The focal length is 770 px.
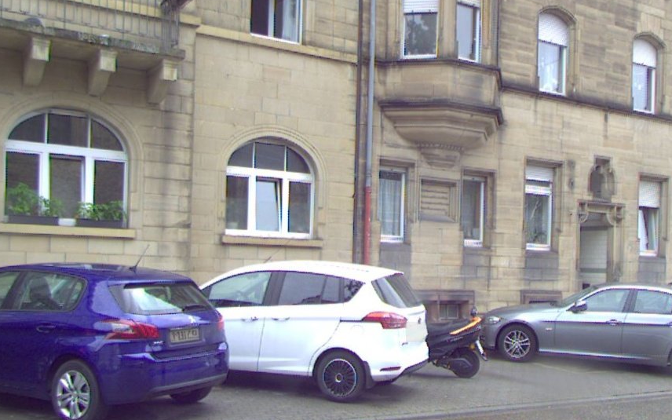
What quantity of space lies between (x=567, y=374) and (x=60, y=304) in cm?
736

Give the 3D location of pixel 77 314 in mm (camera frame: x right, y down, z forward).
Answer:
(-2408, 941, 7214)

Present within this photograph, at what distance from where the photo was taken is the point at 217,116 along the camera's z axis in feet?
48.3

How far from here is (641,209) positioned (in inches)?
898

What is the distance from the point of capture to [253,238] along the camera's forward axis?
14964 millimetres

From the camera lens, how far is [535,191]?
20.1 m

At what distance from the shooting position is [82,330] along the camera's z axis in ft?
23.7

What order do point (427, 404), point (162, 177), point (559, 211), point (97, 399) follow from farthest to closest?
point (559, 211) → point (162, 177) → point (427, 404) → point (97, 399)

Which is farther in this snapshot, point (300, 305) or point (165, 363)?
point (300, 305)

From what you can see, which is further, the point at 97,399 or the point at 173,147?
the point at 173,147

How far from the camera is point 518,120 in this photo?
18759mm

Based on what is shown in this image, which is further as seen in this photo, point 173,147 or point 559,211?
point 559,211

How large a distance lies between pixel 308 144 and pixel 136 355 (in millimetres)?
9063

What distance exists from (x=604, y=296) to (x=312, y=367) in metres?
5.92

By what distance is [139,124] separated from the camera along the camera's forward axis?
13536mm

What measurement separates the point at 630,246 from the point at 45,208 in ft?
49.2

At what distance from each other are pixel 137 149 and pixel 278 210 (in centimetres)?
321

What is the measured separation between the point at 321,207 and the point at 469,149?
4.20 meters

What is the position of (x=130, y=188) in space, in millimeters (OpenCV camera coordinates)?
(-3520, -348, 13423)

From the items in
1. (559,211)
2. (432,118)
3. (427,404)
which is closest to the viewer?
(427,404)

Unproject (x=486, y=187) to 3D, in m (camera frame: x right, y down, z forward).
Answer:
(3.56, -0.51, 18.25)

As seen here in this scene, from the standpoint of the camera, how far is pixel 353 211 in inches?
640

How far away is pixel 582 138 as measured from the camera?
19808 millimetres
